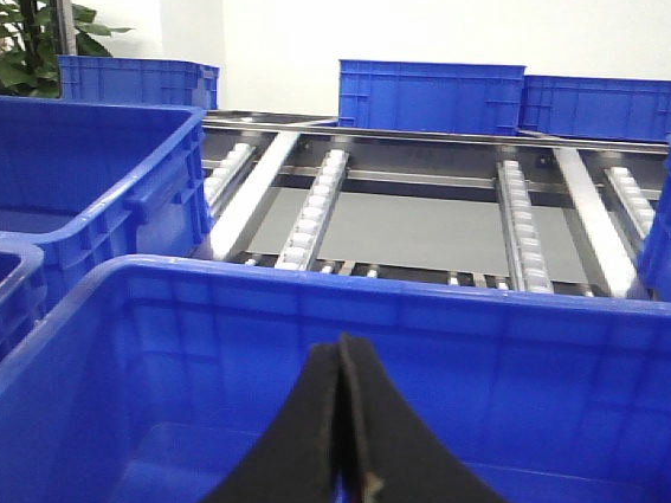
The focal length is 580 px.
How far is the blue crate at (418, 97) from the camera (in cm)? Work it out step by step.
True span ≈ 36.6 cm
Opposite edges: (340, 94), (520, 100)
Apparent span = √((520 - 340)² + (100 - 94)²) = 180 px
Depth = focal length · true span / apparent span = 580 · 36.6 / 180 = 117.9 cm
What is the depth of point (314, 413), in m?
0.086
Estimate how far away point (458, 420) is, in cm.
41.7
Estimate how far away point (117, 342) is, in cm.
40.9
